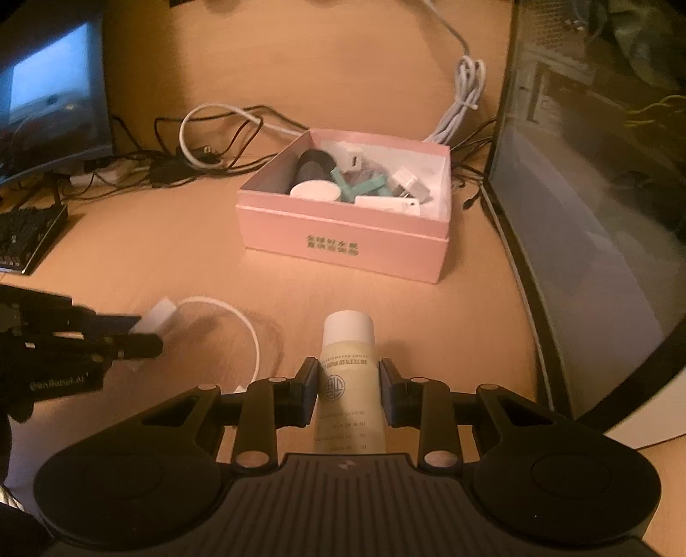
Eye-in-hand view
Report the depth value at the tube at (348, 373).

About 12.3 centimetres.

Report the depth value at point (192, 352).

About 23.4 centimetres.

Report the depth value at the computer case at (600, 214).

About 15.2 centimetres.

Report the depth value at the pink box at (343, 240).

About 28.5 centimetres.

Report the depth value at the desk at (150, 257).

About 31.8 centimetres.

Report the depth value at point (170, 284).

About 28.8 centimetres.

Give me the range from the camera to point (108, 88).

About 28.8 centimetres.

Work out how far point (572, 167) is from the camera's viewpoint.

About 18.5 centimetres.

